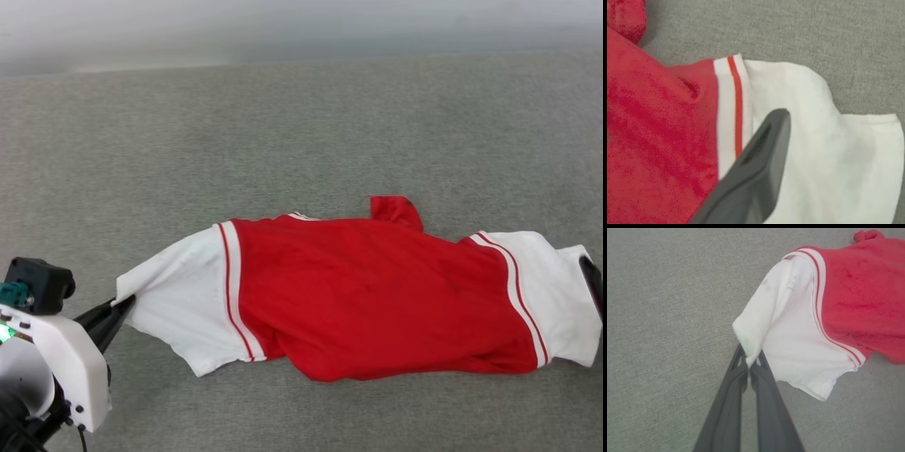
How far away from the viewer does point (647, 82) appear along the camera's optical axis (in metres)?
0.186

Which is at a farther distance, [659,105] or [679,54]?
[679,54]

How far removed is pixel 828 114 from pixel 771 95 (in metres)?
0.033

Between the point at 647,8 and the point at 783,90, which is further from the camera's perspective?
the point at 647,8

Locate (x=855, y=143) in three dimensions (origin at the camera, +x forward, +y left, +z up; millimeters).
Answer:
(169, -50, -17)

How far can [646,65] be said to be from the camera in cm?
19.0

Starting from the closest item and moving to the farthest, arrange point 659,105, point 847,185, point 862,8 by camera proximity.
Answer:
1. point 847,185
2. point 659,105
3. point 862,8

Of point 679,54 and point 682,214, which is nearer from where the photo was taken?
point 682,214

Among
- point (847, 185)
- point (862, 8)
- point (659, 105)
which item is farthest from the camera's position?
point (862, 8)

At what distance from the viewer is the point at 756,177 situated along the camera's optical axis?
85 mm

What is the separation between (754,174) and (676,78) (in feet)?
0.383

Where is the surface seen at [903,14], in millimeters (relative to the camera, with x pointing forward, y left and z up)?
(222, -103, 70)

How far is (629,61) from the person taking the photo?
0.627 feet

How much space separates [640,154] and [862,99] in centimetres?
12.0

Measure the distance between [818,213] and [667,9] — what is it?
0.171 metres

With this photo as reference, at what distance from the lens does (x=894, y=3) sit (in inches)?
8.99

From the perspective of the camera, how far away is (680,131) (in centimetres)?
18.0

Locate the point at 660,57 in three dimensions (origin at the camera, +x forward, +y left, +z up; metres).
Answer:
(0.232, 0.057, 0.034)

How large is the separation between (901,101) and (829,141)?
0.061 meters

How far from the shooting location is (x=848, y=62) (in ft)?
0.691

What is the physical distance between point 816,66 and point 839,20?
0.136ft

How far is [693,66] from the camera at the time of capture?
0.205 metres

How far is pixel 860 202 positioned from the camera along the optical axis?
161mm
